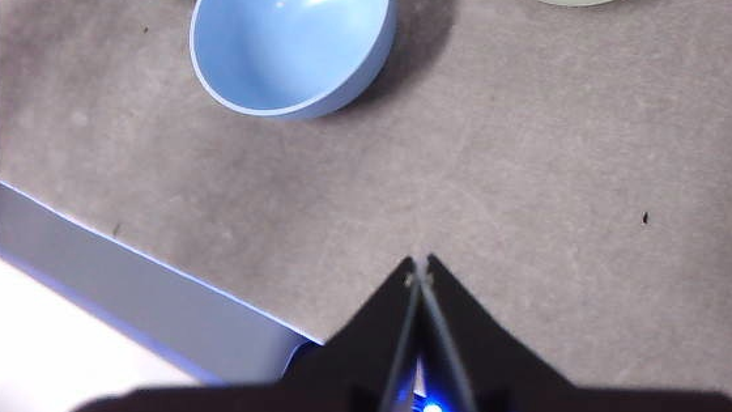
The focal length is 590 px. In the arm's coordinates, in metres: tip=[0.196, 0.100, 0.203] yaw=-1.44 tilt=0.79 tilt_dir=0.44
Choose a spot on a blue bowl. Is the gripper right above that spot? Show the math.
Blue bowl: at (290, 15)
Spot straight below the gripper: (525, 339)
Error right in the picture ≈ -0.153 m
Error up in the picture ≈ 0.220 m
Picture right, in the arm's axes = (cos(yaw), sin(yaw)) = (cos(-1.44), sin(-1.44)) = (0.130, -0.991)
Picture up, in the arm's axes = (-sin(yaw), cos(yaw)) = (0.991, 0.130)
Move = error right × picture right + error up × picture up = -0.153 × (0.130, -0.991) + 0.220 × (0.991, 0.130) = (0.198, 0.180) m
Target = tip + move = (0.196, 0.100) + (0.198, 0.180) = (0.394, 0.280) m
Distance to move = √(0.198² + 0.180²) = 0.268 m
Lined up (within 0.02 m)? 0.268 ≥ 0.02, so no
